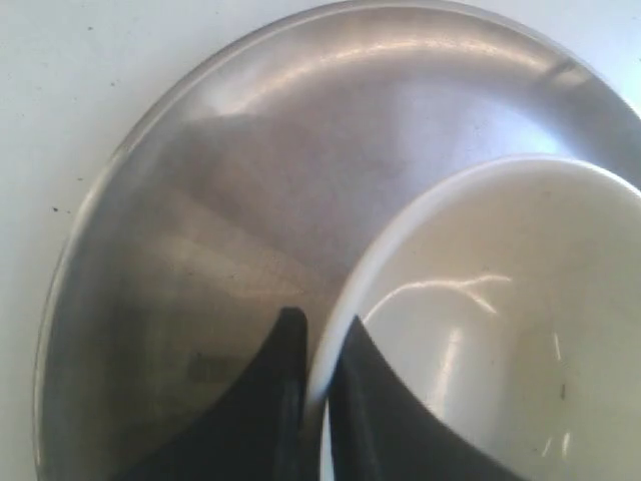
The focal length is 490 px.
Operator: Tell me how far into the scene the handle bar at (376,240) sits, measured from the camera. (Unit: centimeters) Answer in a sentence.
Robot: I can't see the handle bar here.
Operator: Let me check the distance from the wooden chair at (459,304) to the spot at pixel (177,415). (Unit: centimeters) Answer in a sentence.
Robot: There isn't a wooden chair in this view.
